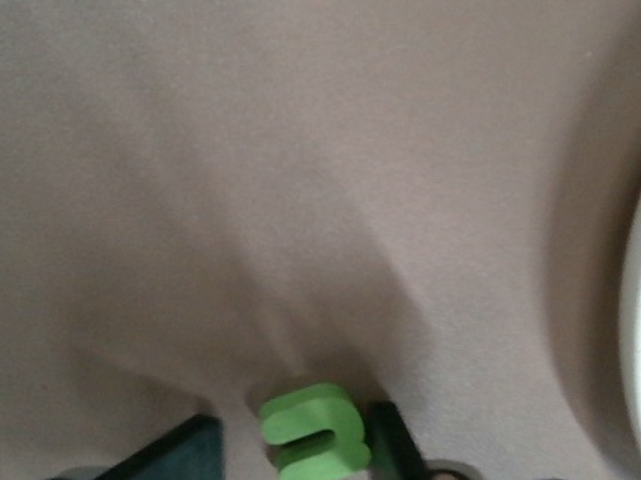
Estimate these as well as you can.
1. The surface at [177, 263] — depth?
Estimated at 5.3 inches.
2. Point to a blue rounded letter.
I can't spot any blue rounded letter.
